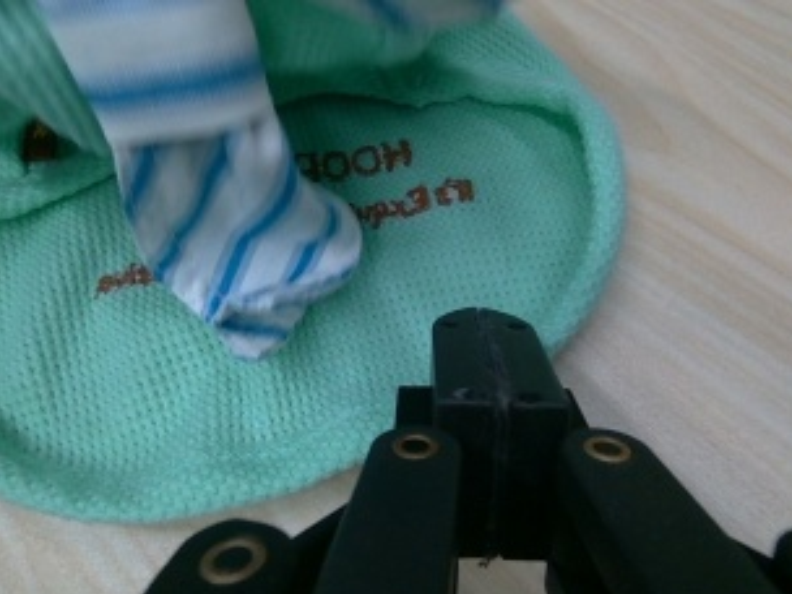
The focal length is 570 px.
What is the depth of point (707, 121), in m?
0.151
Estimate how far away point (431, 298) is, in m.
0.129
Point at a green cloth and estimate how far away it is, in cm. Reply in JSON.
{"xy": [66, 384], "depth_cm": 13.1}
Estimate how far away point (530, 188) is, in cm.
14.5
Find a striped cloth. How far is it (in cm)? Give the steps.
Position in the image: (248, 238)
Opposite edges: (122, 194), (275, 114)
Apparent size = sqrt((275 - 122)^2 + (194 - 114)^2) = 173 px
Real size: about 3.2 cm
Depth = focal length * real size / apparent size = 570 * 3.2 / 173 = 10.5 cm
